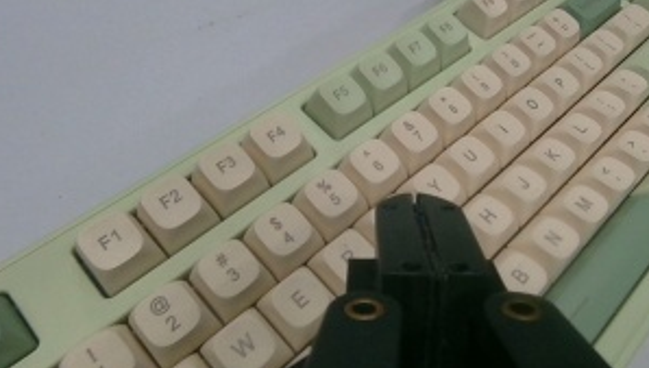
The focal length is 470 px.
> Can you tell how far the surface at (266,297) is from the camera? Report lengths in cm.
12.8 cm.
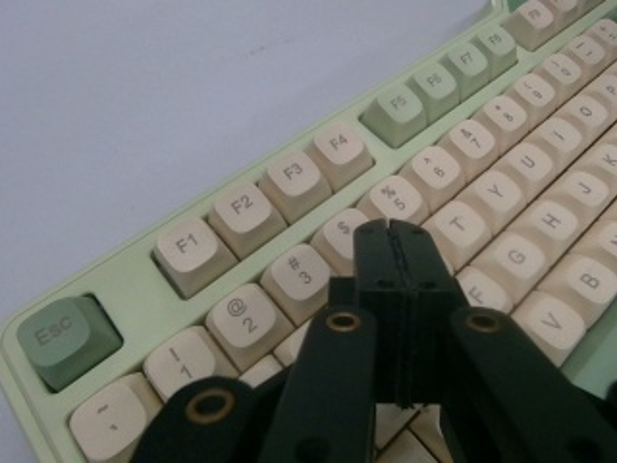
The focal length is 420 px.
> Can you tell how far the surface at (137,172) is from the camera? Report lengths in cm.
18.4 cm.
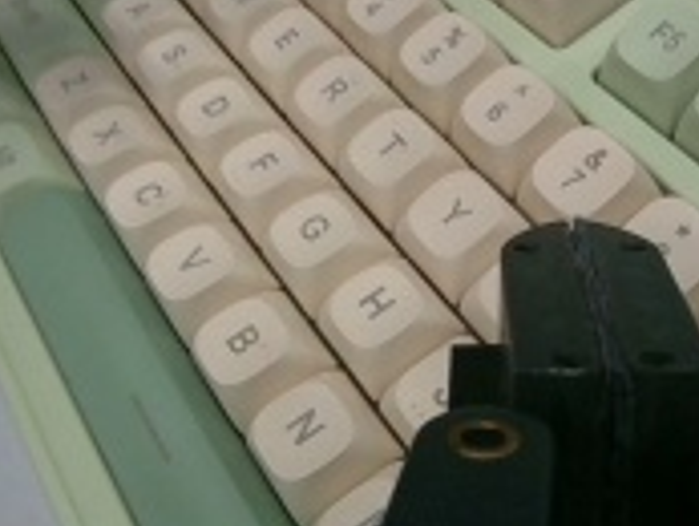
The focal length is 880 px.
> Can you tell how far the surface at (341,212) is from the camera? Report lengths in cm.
14.5 cm.
